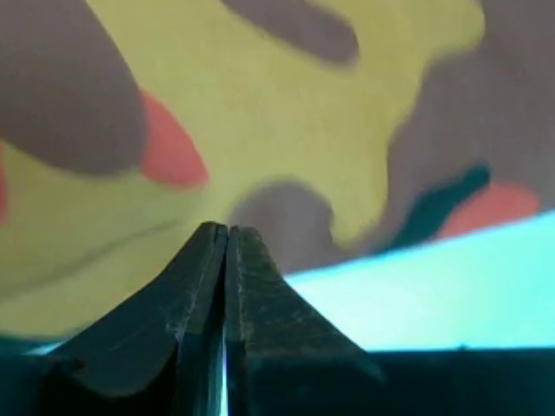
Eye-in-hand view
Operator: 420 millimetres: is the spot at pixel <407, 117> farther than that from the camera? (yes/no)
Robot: no
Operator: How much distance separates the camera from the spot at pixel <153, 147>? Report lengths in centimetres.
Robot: Approximately 17.8 centimetres.
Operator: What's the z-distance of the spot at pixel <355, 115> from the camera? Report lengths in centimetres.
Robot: I'd estimate 20.1 centimetres.
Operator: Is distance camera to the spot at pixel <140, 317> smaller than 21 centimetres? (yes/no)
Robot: yes
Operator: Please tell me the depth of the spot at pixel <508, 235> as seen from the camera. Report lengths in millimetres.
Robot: It's roughly 248 millimetres from the lens.
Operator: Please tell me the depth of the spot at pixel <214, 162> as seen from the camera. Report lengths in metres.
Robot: Looks like 0.187 metres.
